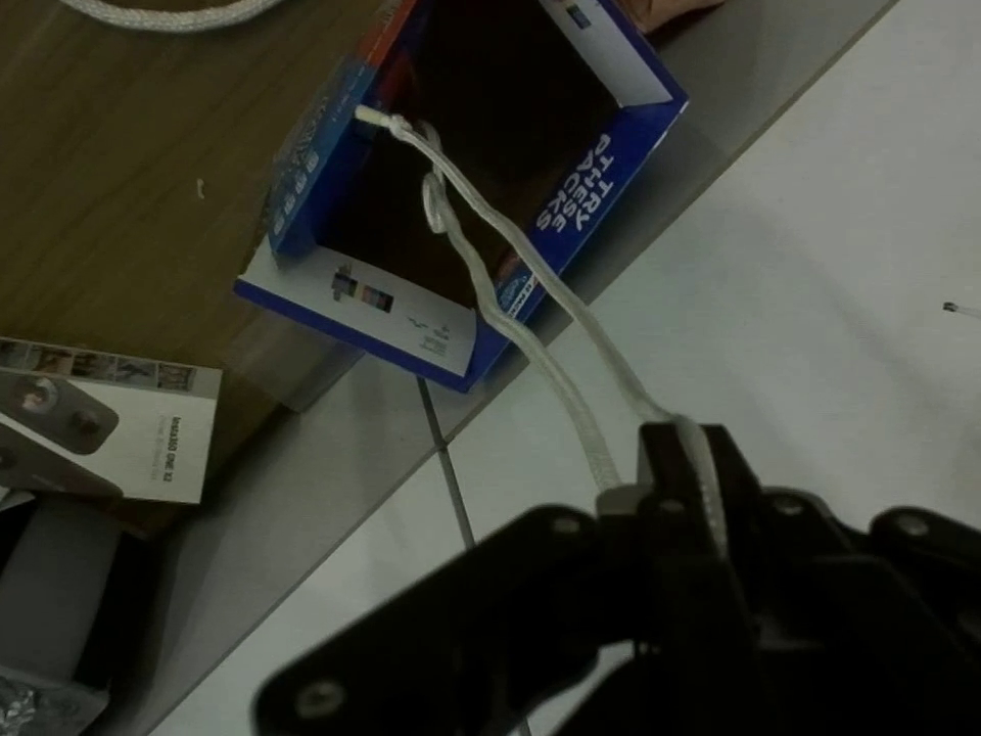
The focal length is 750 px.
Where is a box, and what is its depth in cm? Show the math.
Position in the image: (28, 415)
Opposite edges: (37, 489), (59, 347)
Size in the image = √((59 - 37)² + (489 - 347)²) = 144 px
Physical size ≈ 12.1 cm
Depth = focal length × physical size / size in the image = 750 × 12.1 / 144 = 63.0 cm
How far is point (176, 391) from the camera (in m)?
0.638
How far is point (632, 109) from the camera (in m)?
0.491
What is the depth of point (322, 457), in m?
0.653
